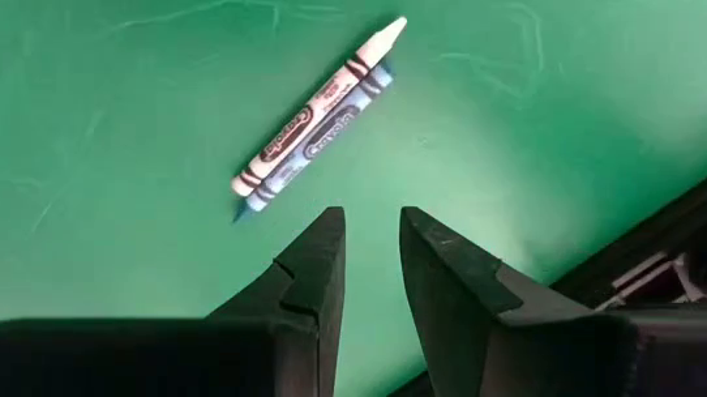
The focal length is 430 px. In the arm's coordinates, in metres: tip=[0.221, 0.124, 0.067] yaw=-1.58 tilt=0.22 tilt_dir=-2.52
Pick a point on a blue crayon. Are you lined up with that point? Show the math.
Blue crayon: pixel (329, 132)
Spot straight below the gripper: (348, 120)
Offset right in the image ≈ -0.007 m
Offset up in the image ≈ -0.005 m
Image right, in the arm's axes = (cos(yaw), sin(yaw)) = (cos(-1.58), sin(-1.58)) = (-0.009, -1.000)
Image up, in the arm's axes = (-sin(yaw), cos(yaw)) = (1.000, -0.009)
Move = offset right × image right + offset up × image up = -0.007 × (-0.009, -1.000) + (-0.005) × (1.000, -0.009) = (-0.005, 0.007) m
Goal = tip + move = (0.221, 0.124) + (-0.005, 0.007) = (0.216, 0.131) m
Distance to move = √((-0.005)² + 0.007²) = 0.009 m
Lined up (within 0.02 m)? 0.009 < 0.02, so yes
